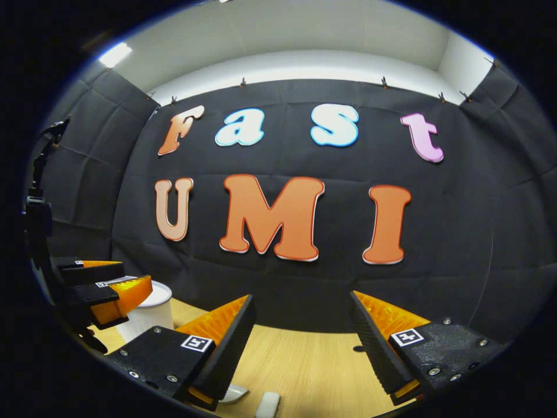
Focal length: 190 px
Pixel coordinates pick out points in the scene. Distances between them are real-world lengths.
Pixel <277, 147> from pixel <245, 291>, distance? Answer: 53.8 cm.
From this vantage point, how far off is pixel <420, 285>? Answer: 41.8 cm.
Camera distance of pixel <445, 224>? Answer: 42.1 cm.
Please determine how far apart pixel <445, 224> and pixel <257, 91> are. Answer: 88.4 cm.
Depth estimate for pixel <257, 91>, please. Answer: 60.2 cm.
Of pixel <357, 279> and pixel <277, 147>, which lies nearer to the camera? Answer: Pixel <357, 279>.
